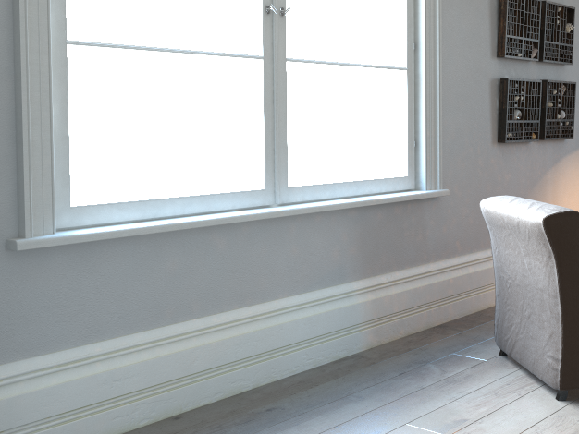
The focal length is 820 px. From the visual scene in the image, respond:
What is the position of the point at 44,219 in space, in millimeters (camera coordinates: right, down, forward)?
(-847, 6, 2886)

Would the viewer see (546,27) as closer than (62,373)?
No

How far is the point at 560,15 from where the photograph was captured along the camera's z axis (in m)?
5.59

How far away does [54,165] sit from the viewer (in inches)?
114

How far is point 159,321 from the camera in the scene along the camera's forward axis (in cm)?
330

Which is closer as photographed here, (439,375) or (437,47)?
(439,375)

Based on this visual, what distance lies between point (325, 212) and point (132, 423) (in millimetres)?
1367

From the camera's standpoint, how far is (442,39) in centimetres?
465

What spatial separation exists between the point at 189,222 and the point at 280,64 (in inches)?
36.7

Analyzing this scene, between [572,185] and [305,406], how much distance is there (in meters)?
3.48

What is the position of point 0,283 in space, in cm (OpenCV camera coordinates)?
(-97, 22, 280)

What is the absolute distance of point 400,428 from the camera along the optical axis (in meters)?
3.14

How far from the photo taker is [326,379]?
12.3 ft

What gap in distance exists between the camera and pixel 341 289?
410 centimetres

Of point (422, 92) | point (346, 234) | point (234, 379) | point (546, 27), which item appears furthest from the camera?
point (546, 27)

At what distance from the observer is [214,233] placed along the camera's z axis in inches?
137

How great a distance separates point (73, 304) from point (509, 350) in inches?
80.3

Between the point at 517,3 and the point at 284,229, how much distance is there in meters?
2.45

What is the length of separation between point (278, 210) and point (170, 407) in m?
0.95

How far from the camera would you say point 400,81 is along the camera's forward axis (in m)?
4.64

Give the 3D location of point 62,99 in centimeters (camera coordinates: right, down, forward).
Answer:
(-82, -42, 296)

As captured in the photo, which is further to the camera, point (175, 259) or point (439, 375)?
point (439, 375)

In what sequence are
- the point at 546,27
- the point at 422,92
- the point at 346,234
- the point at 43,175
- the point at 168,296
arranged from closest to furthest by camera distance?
the point at 43,175
the point at 168,296
the point at 346,234
the point at 422,92
the point at 546,27
